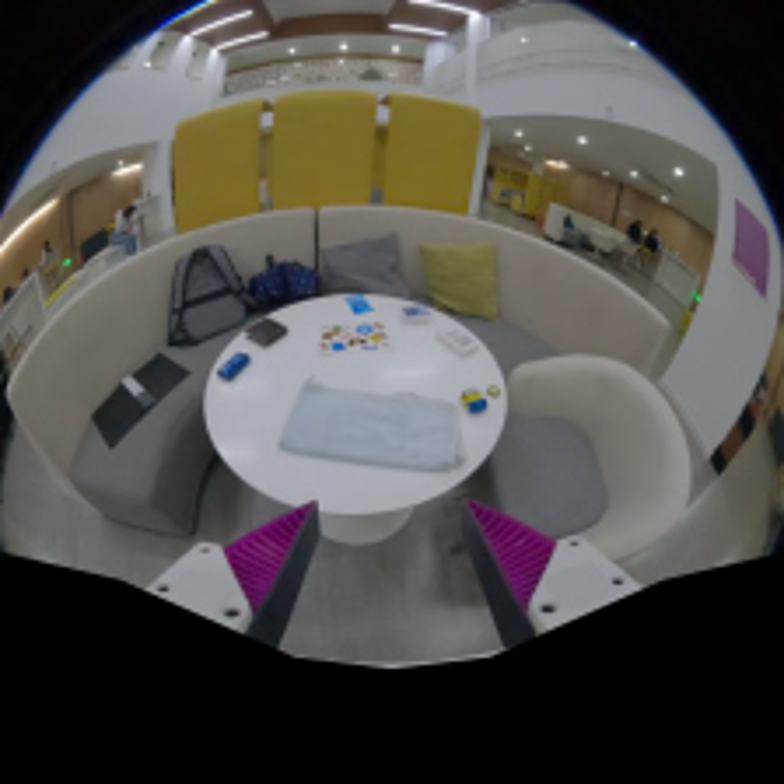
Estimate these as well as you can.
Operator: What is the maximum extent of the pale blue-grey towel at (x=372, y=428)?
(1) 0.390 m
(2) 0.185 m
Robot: (1)
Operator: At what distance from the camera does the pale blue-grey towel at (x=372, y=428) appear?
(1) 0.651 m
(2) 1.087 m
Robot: (1)
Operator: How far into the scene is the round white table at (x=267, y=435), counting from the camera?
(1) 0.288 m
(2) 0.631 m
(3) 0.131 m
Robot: (2)
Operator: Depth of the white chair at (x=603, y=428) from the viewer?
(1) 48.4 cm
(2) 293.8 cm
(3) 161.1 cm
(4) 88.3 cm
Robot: (4)
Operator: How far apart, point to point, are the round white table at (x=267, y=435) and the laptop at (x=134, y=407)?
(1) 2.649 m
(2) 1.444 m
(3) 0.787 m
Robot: (3)
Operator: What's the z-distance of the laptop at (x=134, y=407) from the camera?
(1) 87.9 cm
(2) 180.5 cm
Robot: (1)
